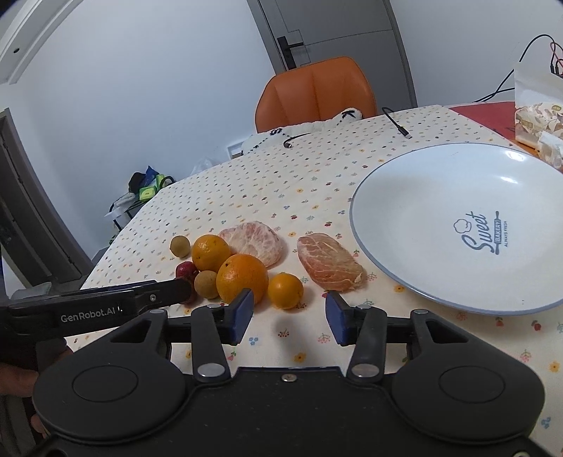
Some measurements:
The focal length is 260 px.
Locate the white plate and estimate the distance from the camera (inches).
(x=415, y=197), 8.8in
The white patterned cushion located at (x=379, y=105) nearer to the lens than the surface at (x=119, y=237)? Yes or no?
I can't tell, because I don't see any white patterned cushion.
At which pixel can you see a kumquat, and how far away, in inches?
(x=285, y=290), 7.1in
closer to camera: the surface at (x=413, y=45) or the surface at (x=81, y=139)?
The surface at (x=413, y=45) is closest.
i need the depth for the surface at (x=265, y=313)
Its depth is about 7.6in.
